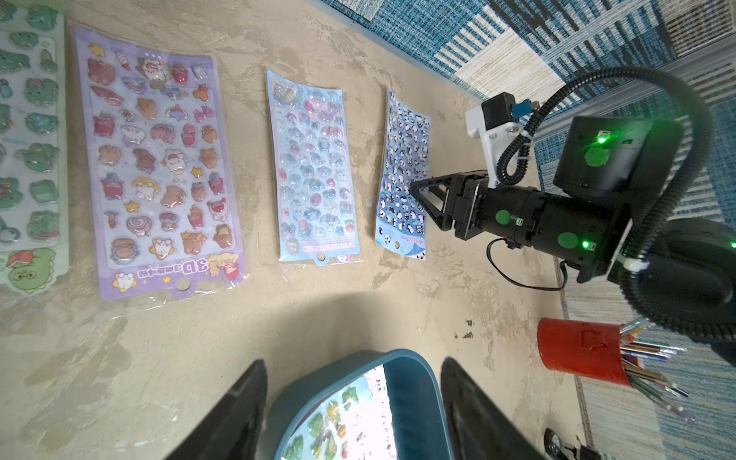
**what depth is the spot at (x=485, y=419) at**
0.065 m from the camera.

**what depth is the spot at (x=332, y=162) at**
0.296 m from the camera.

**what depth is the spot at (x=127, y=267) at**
0.185 m from the camera.

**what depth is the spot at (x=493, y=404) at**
0.070 m from the camera.

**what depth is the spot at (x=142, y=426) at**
0.178 m from the camera.

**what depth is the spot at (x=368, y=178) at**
0.328 m from the camera.

